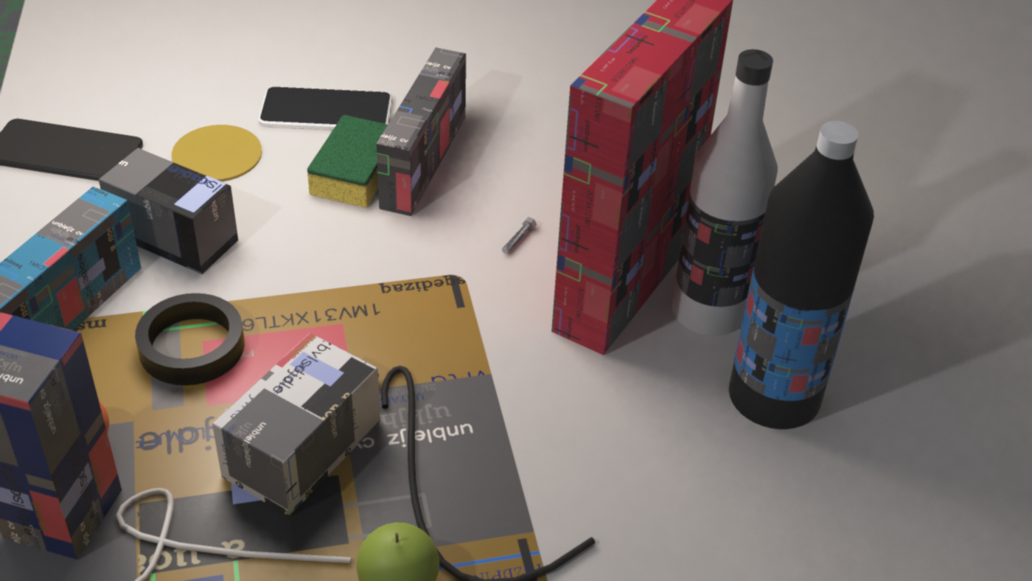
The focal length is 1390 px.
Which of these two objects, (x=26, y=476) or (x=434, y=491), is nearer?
(x=26, y=476)

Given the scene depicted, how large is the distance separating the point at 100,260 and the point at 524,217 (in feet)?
1.443

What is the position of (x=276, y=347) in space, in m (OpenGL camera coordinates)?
(-0.231, -0.055, -1.337)

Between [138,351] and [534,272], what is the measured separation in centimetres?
40.1

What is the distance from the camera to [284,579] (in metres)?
1.147

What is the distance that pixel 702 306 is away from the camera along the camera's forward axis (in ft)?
4.419

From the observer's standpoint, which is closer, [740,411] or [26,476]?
[26,476]

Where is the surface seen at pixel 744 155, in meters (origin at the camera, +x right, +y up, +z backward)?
(0.203, 0.120, -1.230)

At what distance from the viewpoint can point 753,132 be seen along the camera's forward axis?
4.017ft

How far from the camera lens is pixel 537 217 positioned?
4.888 ft

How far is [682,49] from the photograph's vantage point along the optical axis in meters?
1.204

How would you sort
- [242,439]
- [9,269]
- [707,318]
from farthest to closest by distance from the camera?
[707,318] > [9,269] > [242,439]

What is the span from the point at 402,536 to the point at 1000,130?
3.047 ft

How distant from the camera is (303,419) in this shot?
1.178m

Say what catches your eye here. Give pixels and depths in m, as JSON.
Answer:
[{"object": "box", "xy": [51, 440], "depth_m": 1.064}]

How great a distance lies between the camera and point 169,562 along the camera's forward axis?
1.156 metres

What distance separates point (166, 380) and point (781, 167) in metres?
0.719

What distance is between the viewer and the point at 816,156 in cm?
111.4
